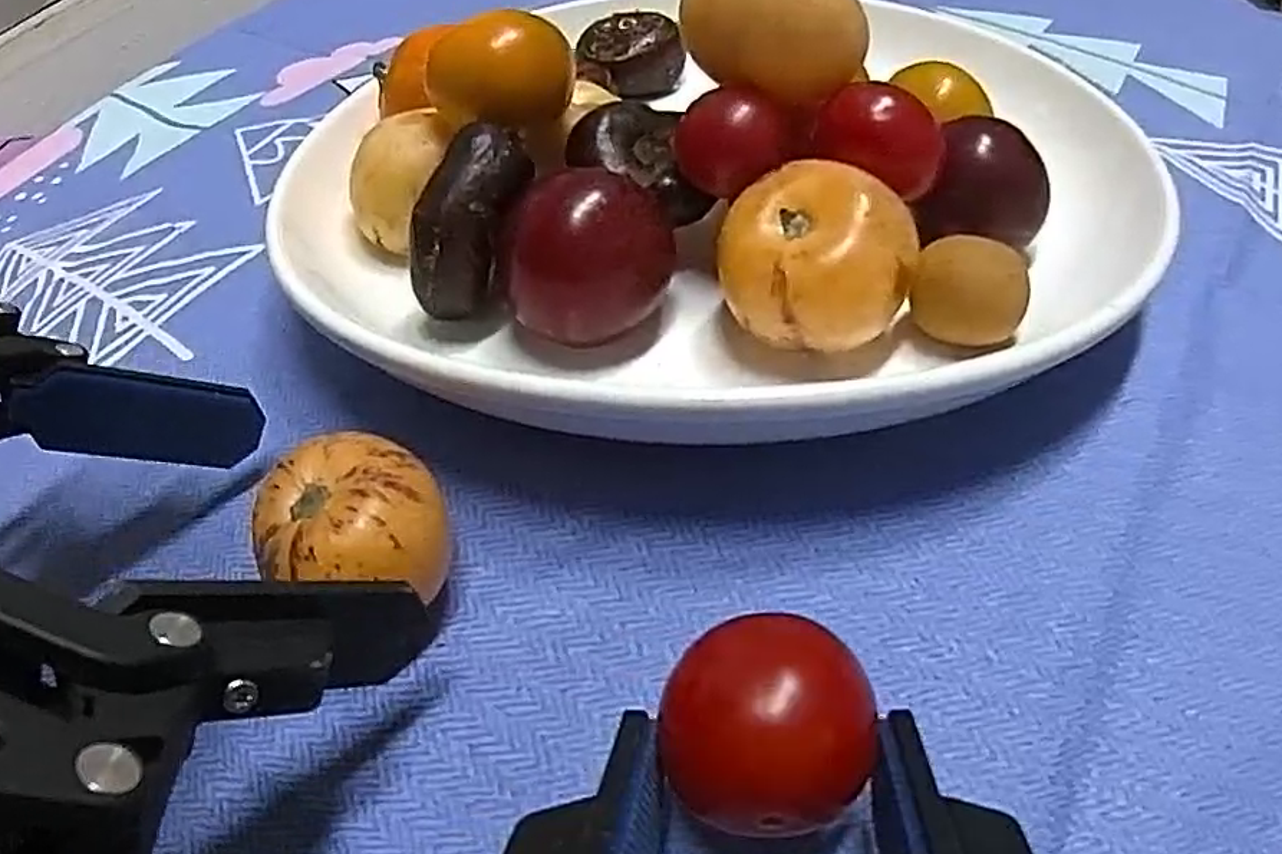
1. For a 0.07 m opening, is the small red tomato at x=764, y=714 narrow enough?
Yes.
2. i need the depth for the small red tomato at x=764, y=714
10.7 cm.
